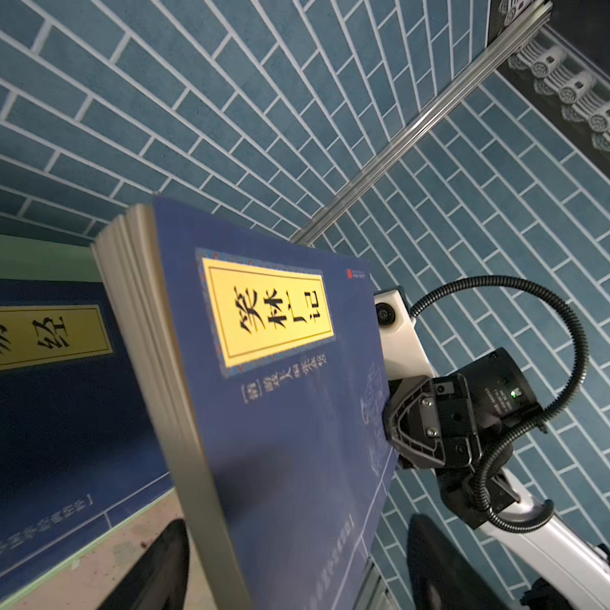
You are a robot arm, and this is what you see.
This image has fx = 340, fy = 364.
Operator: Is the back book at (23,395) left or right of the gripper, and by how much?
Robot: Something like 12.7 centimeters to the left.
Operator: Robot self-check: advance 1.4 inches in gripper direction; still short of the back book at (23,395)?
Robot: Yes
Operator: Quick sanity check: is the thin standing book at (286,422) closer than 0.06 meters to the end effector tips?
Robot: Yes
